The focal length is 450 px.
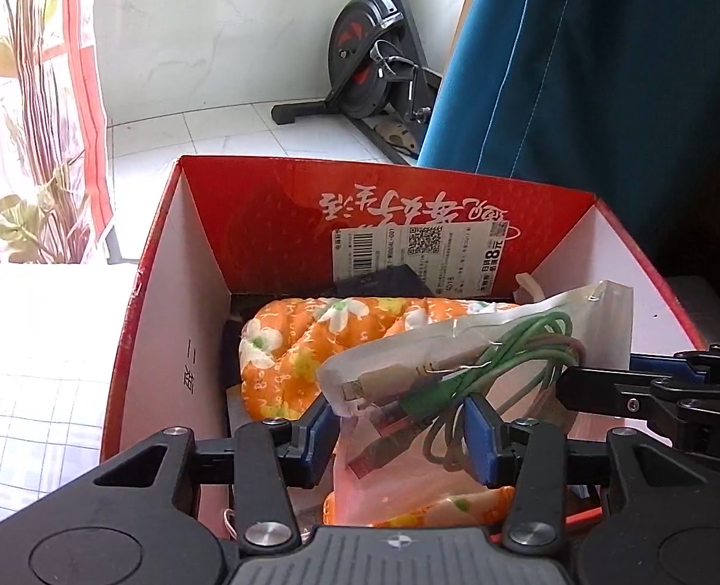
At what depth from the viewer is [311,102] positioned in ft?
5.67

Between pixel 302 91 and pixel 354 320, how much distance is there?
1857 millimetres

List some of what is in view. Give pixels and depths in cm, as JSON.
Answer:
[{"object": "red box", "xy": [390, 190], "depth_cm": 28.8}]

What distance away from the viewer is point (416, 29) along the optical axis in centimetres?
123.3

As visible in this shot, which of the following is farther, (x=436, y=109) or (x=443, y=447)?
(x=436, y=109)

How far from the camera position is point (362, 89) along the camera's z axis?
1515 mm

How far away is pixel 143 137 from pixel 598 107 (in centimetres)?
162.4

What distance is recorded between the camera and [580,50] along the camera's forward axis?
282 mm

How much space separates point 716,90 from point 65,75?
2.744 feet

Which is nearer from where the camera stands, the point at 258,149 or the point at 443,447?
the point at 443,447

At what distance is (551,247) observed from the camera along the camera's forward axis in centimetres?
34.0

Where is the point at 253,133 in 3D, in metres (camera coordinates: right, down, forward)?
(-0.409, -0.600, 1.597)

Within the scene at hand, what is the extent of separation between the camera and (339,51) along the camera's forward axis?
154.4cm

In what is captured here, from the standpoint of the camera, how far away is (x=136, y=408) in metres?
0.15

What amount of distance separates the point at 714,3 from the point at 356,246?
0.36 metres

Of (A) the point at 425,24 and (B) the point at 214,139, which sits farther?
(B) the point at 214,139

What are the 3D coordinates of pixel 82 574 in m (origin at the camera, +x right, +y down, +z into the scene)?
(-0.041, 0.040, 0.045)

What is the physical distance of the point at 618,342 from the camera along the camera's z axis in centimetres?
16.1
